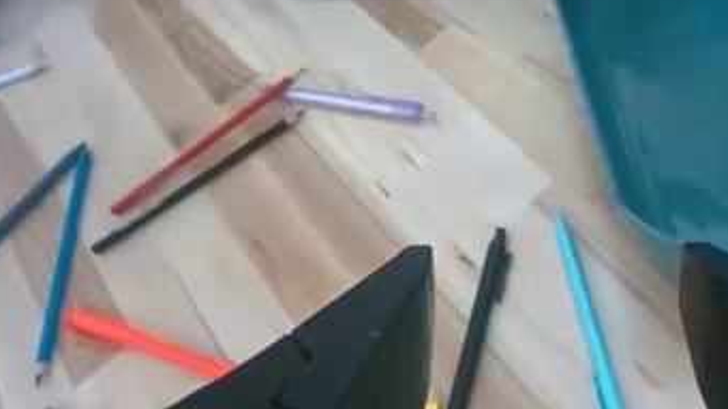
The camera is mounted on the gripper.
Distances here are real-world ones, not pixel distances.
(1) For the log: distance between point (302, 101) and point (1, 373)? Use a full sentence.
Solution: As the crow flies, point (302, 101) to point (1, 373) is 267 mm.
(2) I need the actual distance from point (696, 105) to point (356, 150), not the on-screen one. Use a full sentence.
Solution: Between point (696, 105) and point (356, 150), the distance is 225 mm.
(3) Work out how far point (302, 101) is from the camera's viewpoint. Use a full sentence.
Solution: In this image, the depth of point (302, 101) is roughly 517 mm.
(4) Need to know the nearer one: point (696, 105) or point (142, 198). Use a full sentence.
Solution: Between point (696, 105) and point (142, 198), the one that comes first in depth is point (696, 105).
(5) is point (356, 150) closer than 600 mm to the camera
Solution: yes
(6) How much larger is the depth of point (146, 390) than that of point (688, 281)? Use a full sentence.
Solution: The distance from the camera to point (146, 390) minus the distance to point (688, 281) comes out to 368 mm.
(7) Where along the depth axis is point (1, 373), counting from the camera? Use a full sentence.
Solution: From where the picture was taken, point (1, 373) is about 516 mm away.
